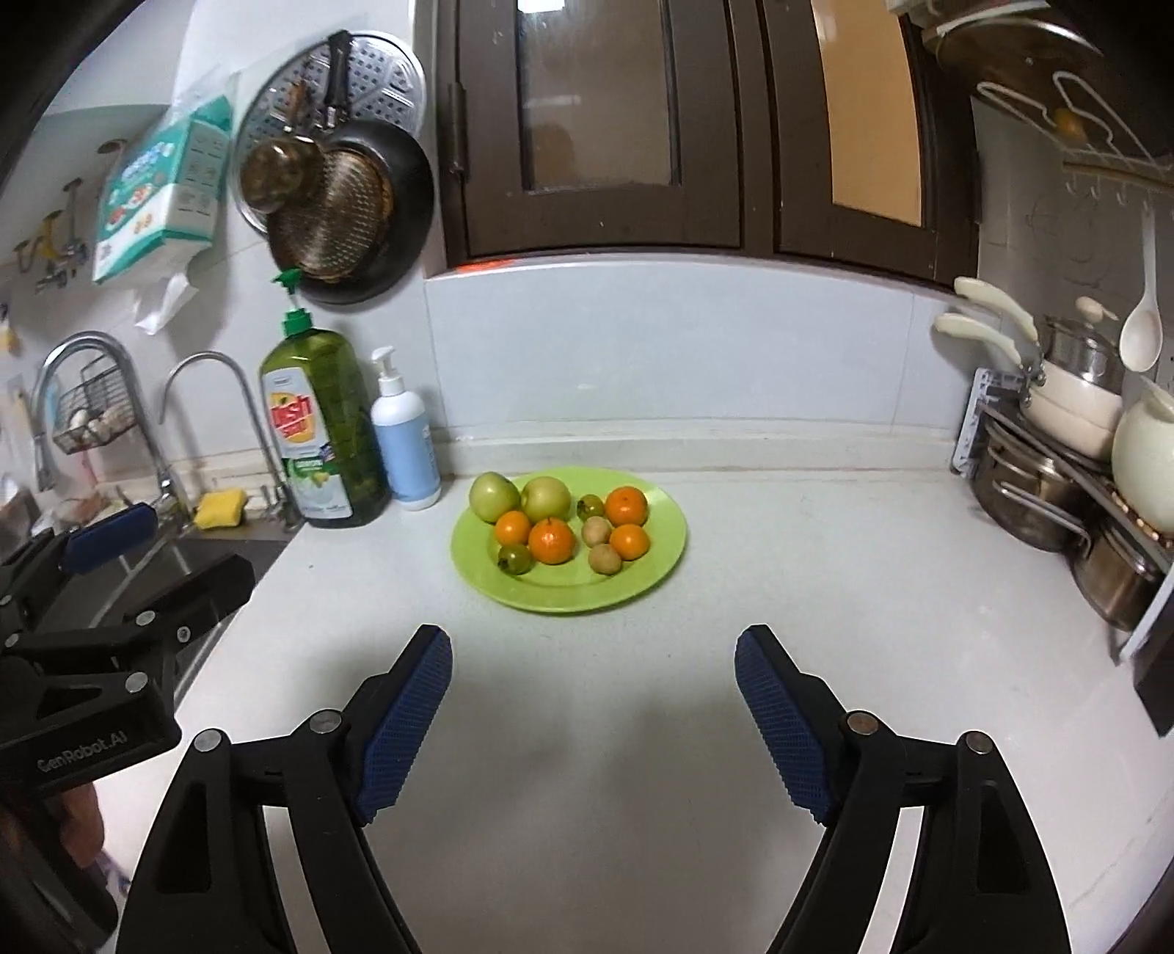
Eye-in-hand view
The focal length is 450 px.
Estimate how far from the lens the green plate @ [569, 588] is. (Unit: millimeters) 371 mm
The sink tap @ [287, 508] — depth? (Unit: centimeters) 48.9 cm
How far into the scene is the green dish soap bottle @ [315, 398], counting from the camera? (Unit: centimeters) 38.5 cm
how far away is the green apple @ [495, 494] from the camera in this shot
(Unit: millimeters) 428 mm
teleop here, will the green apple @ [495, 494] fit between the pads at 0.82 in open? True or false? False
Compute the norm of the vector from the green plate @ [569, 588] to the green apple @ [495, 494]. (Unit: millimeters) 122 mm
